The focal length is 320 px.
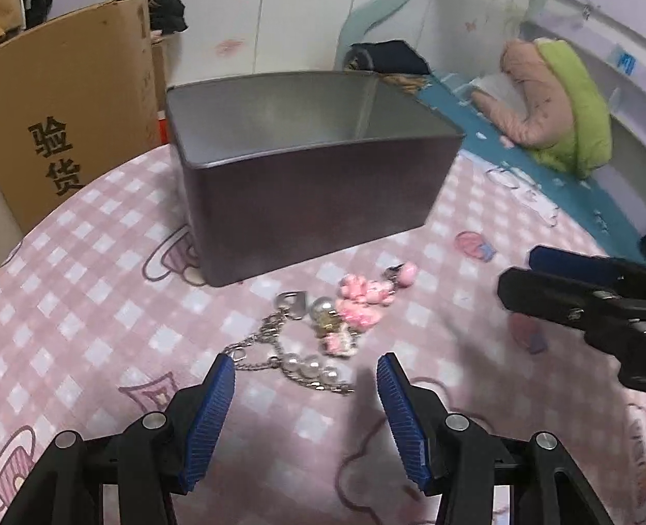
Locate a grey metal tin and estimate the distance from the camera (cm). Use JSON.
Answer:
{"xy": [307, 192], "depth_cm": 13.0}

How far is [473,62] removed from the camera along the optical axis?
4.795ft

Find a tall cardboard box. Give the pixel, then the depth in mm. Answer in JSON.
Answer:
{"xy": [64, 115], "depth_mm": 476}

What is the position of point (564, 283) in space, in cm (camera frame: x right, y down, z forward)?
(9.4, 0.7, 9.8)

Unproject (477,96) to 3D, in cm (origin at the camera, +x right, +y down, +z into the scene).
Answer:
(74.2, -79.9, 125.1)

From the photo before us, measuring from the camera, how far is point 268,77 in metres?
0.169

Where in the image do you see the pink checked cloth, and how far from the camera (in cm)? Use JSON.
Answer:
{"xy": [75, 322], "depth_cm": 12.1}

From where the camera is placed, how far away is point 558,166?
3.578 feet

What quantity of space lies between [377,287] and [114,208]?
168 millimetres

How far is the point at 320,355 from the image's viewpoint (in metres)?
0.134

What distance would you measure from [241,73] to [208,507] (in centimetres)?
151.0

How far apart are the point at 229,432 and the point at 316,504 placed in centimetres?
4.4

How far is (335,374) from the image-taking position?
0.129 metres

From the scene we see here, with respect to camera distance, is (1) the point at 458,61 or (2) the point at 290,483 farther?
(1) the point at 458,61

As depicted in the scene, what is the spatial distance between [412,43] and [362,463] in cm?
176.0

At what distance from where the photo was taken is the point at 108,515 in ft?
0.234

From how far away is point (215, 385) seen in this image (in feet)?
0.298

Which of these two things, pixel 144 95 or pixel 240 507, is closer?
pixel 240 507

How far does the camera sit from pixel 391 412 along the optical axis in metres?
0.096

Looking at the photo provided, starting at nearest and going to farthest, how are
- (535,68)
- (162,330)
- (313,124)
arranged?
(162,330) → (313,124) → (535,68)
